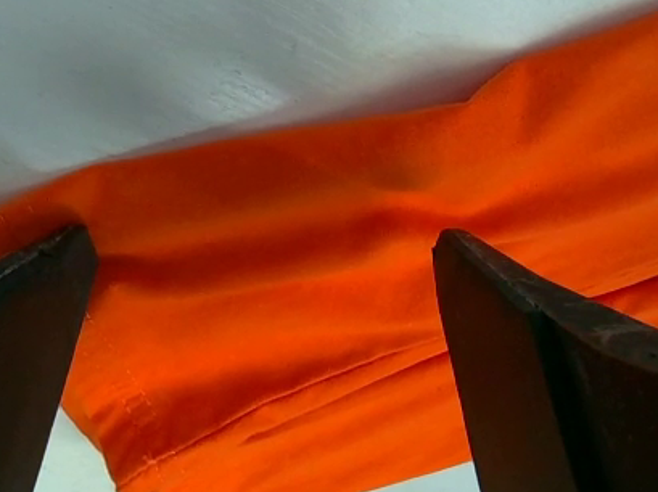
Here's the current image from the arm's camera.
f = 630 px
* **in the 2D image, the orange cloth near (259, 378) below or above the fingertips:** below
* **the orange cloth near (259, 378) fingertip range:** 6.6 cm
